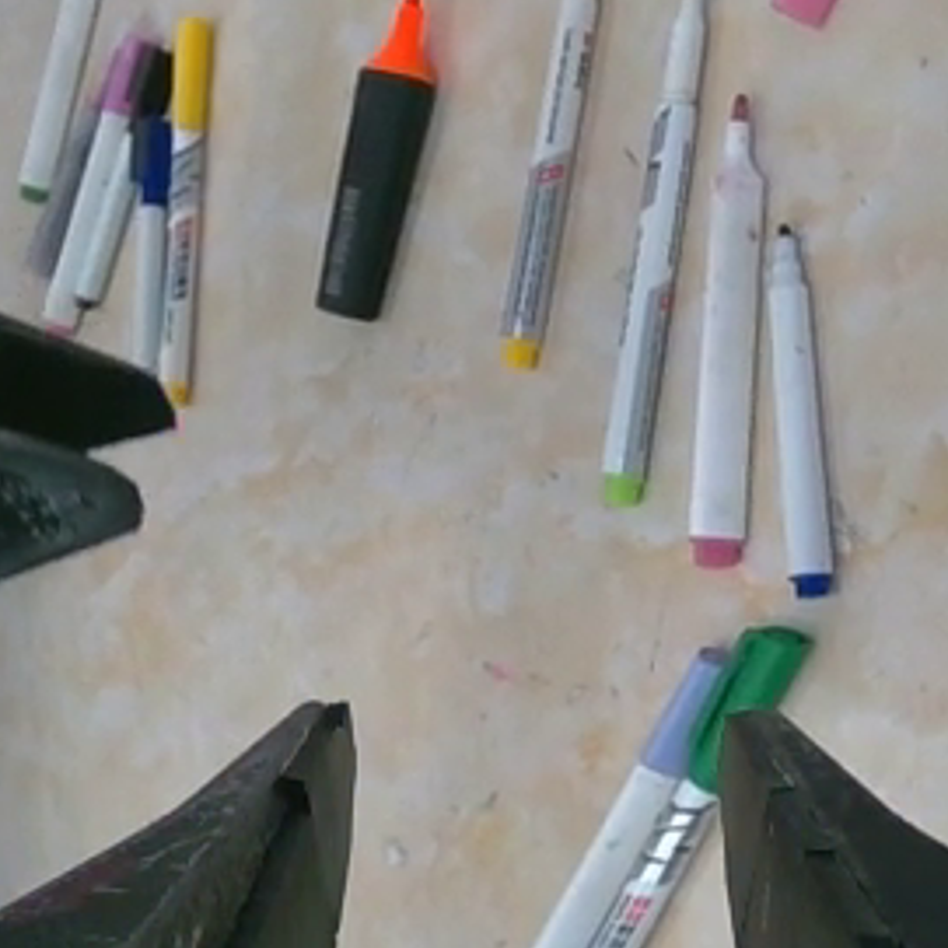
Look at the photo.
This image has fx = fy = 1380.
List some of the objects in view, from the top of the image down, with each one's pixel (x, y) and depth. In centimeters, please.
yellow marker: [194, 36]; 49.4 cm
yellow marker cap: [194, 40]; 49.4 cm
pink marker cap: [120, 82]; 52.3 cm
blue marker cap: [152, 134]; 50.5 cm
pink marker: [725, 411]; 31.8 cm
blue marker cap: [666, 753]; 32.1 cm

